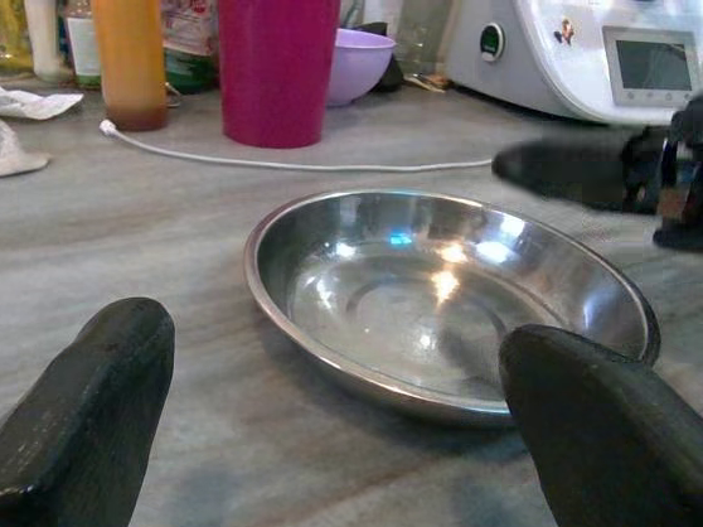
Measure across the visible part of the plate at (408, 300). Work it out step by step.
Actual size ≈ 13.9 cm
Edge pixels: (244, 267), (657, 350)
Size in pixels = √((657 − 244)² + (350 − 267)²) = 421 px
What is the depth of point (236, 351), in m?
0.19
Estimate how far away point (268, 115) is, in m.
0.39
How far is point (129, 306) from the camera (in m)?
0.09
